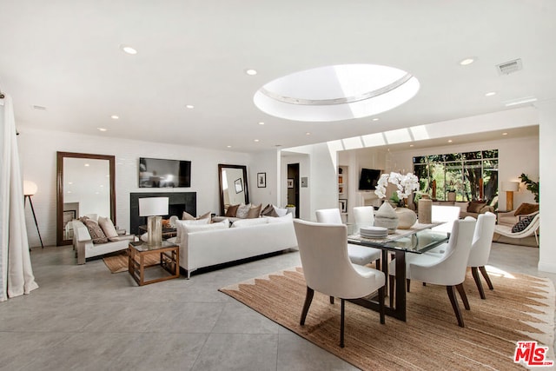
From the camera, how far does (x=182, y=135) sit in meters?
5.88

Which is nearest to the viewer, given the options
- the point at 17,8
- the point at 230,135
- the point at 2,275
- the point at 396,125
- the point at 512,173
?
the point at 17,8

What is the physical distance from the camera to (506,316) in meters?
2.45

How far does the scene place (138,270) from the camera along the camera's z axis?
11.8ft

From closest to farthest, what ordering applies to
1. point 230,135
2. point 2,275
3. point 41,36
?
point 41,36 → point 2,275 → point 230,135

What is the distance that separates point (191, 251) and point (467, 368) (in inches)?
120

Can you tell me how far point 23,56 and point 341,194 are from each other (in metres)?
9.14

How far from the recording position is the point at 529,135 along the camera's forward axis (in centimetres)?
749

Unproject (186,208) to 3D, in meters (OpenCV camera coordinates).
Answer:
(-2.65, 0.68, 7.45)

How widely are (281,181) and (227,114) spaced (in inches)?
214

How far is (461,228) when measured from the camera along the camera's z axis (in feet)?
7.38

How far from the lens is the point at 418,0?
168 centimetres

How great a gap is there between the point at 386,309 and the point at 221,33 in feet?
9.43

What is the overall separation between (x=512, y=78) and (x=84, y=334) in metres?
5.00

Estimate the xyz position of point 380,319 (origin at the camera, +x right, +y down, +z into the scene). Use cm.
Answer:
(95, 124, 239)

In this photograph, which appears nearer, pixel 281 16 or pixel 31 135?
pixel 281 16

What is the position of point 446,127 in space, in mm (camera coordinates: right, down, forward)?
(4000, -1378, 6094)

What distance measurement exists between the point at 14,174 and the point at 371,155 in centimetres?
1030

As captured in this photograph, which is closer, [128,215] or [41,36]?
[41,36]

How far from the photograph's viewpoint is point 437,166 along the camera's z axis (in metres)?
10.0

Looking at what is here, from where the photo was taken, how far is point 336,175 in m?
8.60

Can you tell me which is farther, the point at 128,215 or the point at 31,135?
the point at 128,215

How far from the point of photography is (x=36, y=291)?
3.11m
